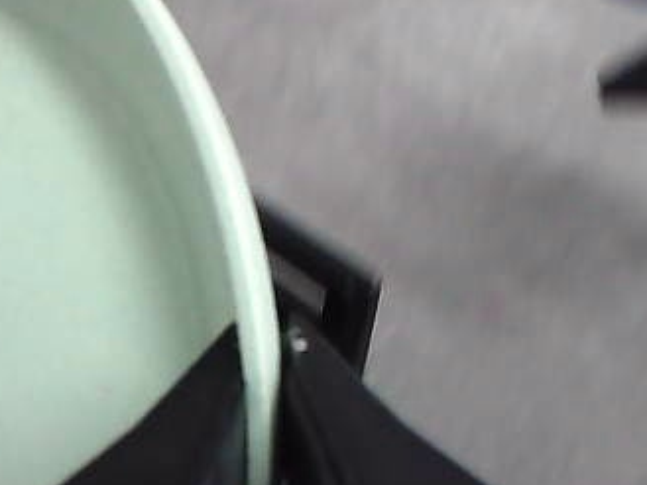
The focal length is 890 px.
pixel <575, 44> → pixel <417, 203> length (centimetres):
28.8
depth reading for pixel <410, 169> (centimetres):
65.6
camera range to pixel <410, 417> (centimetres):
49.1
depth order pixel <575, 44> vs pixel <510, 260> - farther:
pixel <575, 44>
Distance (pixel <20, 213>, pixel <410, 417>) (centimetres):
35.2
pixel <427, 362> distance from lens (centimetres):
52.3
